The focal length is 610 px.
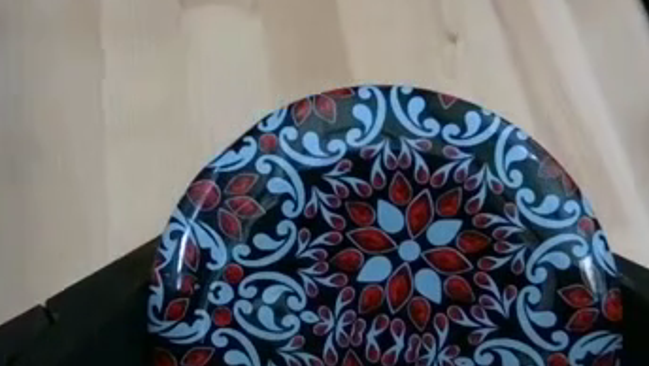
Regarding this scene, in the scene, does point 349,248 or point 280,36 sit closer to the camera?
point 349,248

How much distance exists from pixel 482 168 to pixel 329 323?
0.094 ft

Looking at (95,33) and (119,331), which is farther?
(95,33)

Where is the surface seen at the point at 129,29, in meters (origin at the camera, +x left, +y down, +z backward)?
(0.116, -0.091, -0.356)

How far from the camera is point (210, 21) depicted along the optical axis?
1.181 feet

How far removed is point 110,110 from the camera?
1.103 feet

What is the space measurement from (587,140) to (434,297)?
11.60 inches

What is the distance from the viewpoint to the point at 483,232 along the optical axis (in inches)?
3.18

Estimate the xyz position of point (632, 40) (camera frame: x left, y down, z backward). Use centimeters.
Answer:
(-18.7, -8.6, -36.9)

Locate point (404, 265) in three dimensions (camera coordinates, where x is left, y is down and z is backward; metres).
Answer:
(-0.011, 0.011, -0.082)

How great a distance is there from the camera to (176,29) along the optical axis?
35.7cm

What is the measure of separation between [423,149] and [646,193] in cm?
29.8

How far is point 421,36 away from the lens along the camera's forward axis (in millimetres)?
362

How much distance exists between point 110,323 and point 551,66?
0.338m

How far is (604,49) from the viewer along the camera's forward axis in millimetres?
365

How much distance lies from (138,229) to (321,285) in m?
0.250

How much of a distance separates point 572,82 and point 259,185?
31.9 centimetres

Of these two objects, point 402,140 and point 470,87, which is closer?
point 402,140

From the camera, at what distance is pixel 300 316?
81 millimetres

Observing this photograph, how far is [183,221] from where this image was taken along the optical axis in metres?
0.082

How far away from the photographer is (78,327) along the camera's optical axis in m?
0.069
